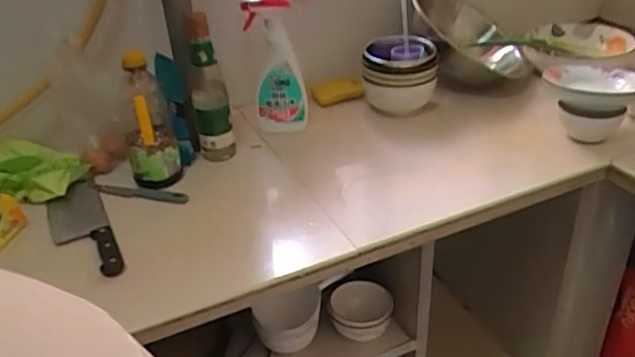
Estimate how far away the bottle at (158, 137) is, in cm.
95.5
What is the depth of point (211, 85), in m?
0.960
